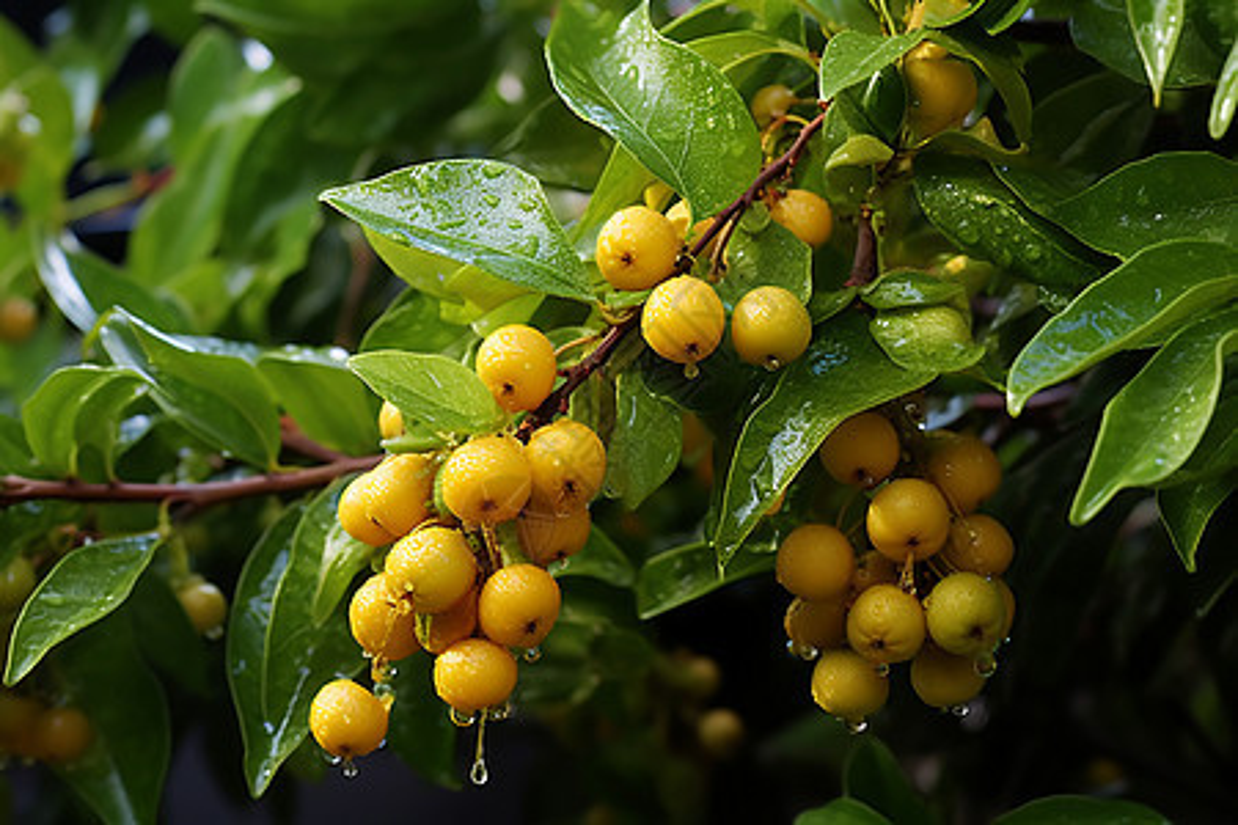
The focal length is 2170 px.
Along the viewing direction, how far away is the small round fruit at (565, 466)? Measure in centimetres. 33.2 centimetres
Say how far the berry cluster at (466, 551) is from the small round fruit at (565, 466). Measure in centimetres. 2.0 centimetres
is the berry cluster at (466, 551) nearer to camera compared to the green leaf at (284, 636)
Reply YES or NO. YES
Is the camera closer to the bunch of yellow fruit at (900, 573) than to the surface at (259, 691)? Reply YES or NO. YES
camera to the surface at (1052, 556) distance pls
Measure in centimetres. 45.0 centimetres
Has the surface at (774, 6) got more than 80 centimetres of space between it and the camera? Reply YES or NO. NO
